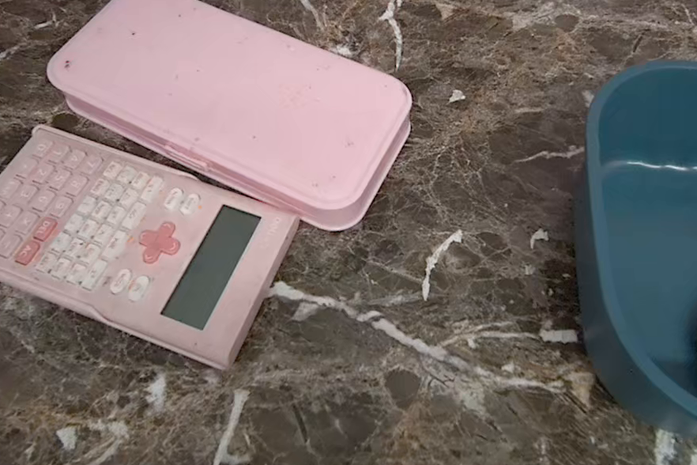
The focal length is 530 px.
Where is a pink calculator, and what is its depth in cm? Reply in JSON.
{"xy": [96, 228], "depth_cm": 26.6}
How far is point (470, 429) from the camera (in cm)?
24.0
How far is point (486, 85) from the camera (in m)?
0.341
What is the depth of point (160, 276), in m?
0.256
